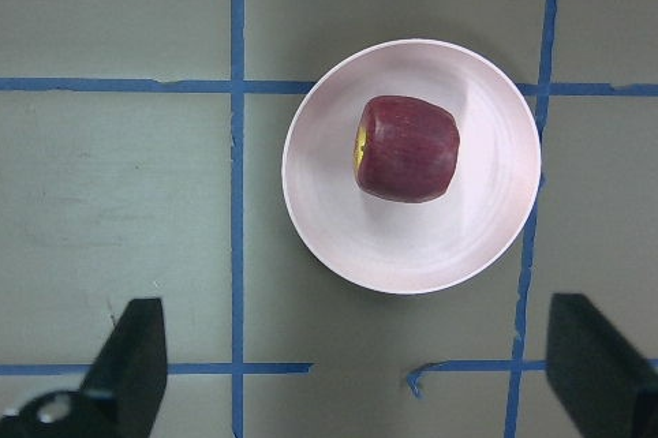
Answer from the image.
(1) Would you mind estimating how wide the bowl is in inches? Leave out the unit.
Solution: 7.8
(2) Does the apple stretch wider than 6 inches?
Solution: no
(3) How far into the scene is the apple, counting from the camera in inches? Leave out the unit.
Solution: 16.9
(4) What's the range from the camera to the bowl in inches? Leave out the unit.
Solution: 20.5
